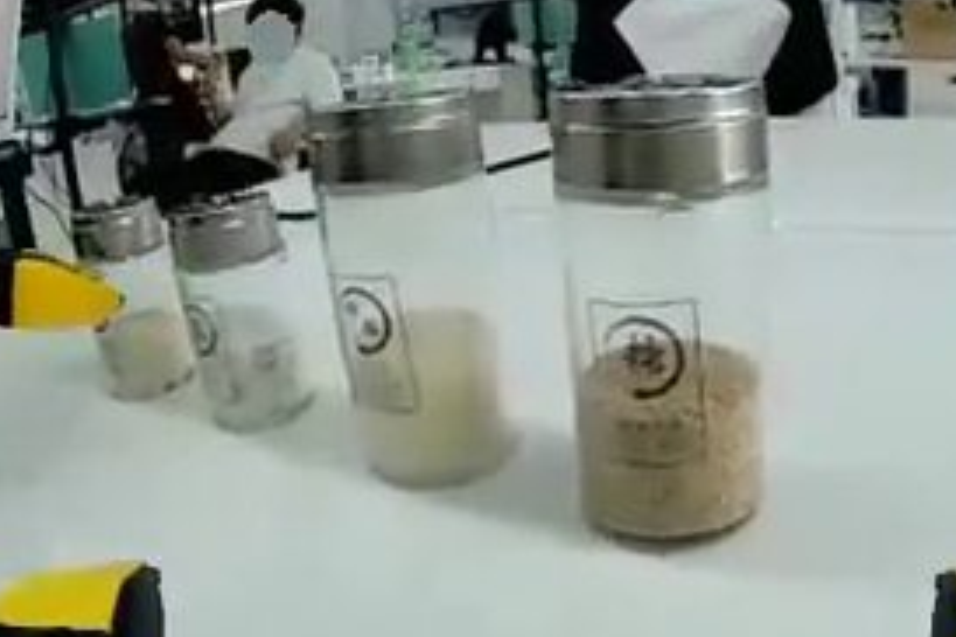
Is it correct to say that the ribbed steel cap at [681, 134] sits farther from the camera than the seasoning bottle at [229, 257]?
no

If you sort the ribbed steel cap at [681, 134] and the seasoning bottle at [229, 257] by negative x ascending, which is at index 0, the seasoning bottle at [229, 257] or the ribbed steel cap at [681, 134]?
the ribbed steel cap

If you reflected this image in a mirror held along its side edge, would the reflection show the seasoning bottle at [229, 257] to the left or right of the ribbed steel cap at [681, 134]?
right

